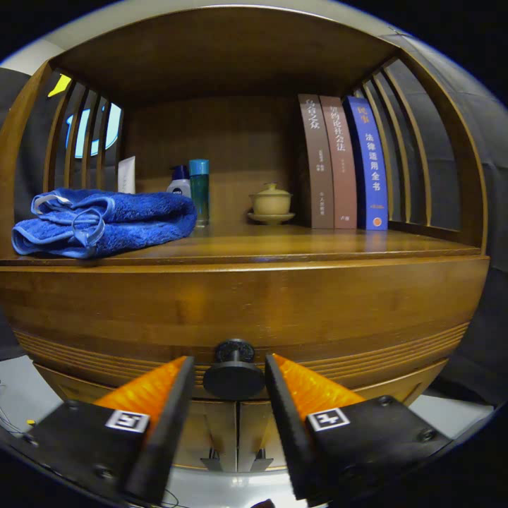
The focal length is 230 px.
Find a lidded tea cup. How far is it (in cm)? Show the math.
Location: (271, 203)
Edges: (251, 199), (290, 209)
Apparent size = sqrt((290 - 251)^2 + (209 - 199)^2) = 40 px
Real size: about 7.1 cm
Distance = focal length * real size / apparent size = 230 * 7.1 / 40 = 40.8 cm
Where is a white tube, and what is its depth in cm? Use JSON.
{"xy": [126, 174], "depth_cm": 39.0}
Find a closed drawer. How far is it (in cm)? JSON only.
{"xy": [239, 310], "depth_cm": 14.3}
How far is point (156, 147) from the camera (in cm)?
44.0
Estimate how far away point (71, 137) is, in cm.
25.2
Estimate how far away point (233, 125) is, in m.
0.422
